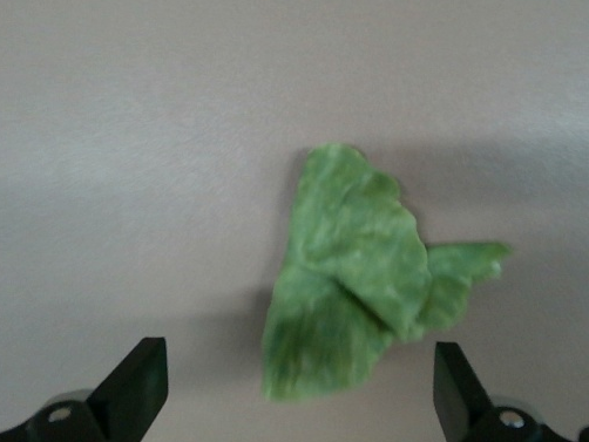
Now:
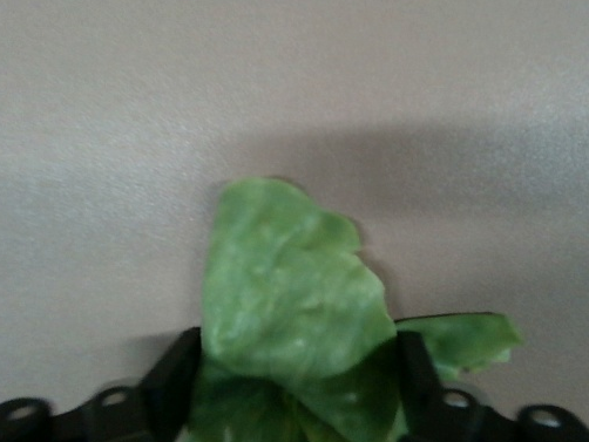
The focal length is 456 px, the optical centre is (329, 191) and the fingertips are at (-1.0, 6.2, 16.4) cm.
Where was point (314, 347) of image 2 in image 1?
[367, 258]
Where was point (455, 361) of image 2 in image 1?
[466, 272]
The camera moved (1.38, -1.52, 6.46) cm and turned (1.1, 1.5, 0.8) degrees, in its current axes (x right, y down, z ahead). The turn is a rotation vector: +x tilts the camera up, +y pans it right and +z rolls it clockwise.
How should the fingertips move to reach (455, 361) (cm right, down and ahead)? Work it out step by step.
In image 1: (466, 272)
Lens distortion: small
Without the rotation = (466, 272) rotated by (-1.1, -1.5, -0.8) degrees = (455, 279)
Disparity in y = 279 - 361 = -82 px
Pixels from centre = 279 - 191 = 88 px
Depth = (focal length × move down - pixels from centre × move ahead) / disparity = (456 × (-1.52) - 88 × 6.46) / (-82) = (-693.12 - 568.48) / (-82) = -1261.6 / (-82) = 15.4 cm
Right of the camera = (x - centre x) × depth / focal length = (455 - 329) × 15.4 / 456 = 4.3 cm
Down from the camera = (y - centre y) × depth / focal length = (361 - 191) × 15.4 / 456 = 5.7 cm
Offset = (right, down, depth) - fingertips = (4.3, 5.7, 15.4) - (-1.0, 6.2, 16.4) = (5.3, -0.5, -1.0) cm
Between the fingers? no
